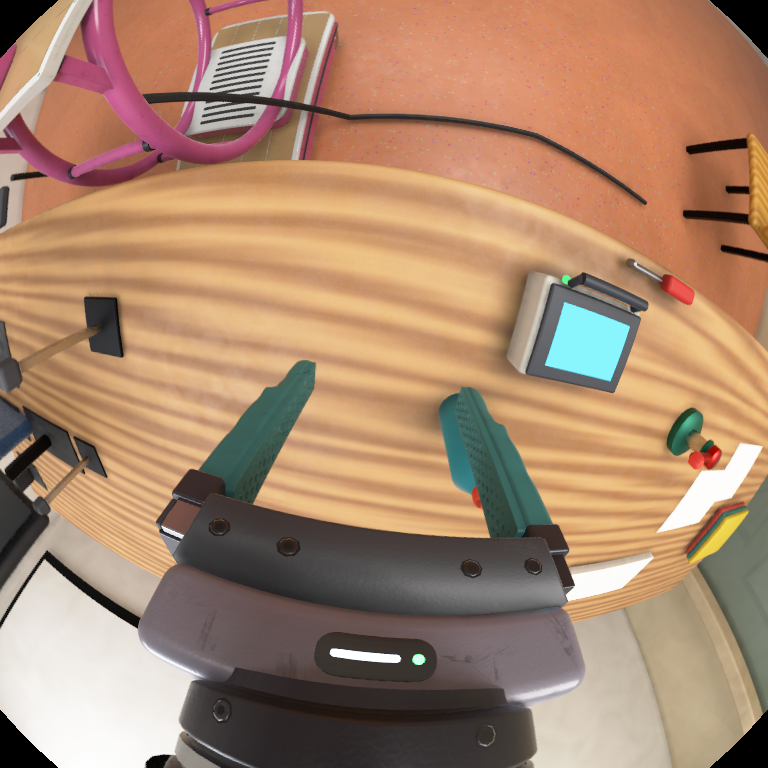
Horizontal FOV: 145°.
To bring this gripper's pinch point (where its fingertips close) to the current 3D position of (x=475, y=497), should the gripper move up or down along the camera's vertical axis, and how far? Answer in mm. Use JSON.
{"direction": "down", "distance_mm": 105}

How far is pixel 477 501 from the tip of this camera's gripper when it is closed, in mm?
165

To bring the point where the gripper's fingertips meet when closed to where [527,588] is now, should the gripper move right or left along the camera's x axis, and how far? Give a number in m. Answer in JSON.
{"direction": "right", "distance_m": 0.028}

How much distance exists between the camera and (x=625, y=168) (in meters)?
0.78

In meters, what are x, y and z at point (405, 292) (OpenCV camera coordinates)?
(0.026, -0.110, 0.352)

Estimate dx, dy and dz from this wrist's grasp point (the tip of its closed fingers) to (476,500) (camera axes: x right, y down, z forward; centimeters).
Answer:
(8.5, 10.8, 9.4)

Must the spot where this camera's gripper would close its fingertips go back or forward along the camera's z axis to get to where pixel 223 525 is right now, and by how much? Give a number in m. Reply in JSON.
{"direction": "back", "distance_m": 0.117}

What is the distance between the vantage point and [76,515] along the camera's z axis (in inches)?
28.74

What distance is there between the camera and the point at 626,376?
0.38 meters

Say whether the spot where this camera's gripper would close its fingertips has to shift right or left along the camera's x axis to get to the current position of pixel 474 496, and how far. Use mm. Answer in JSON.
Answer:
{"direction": "right", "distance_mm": 84}

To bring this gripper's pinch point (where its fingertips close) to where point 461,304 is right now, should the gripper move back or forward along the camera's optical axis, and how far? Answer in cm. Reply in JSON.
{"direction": "forward", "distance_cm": 18.6}

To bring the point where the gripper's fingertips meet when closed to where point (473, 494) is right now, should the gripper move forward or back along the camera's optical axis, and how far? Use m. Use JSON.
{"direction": "forward", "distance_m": 0.100}

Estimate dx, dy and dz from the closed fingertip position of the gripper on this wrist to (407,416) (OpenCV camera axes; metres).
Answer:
(0.031, 0.044, 0.256)

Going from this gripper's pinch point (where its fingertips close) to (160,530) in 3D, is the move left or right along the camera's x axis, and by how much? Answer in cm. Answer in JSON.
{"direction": "left", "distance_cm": 5.6}

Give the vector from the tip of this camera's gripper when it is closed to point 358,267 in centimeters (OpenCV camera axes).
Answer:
(-3.2, -14.0, 17.3)

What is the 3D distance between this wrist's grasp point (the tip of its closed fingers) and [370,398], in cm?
24.8

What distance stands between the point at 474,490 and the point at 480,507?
0.75 inches

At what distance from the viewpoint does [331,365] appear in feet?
1.30
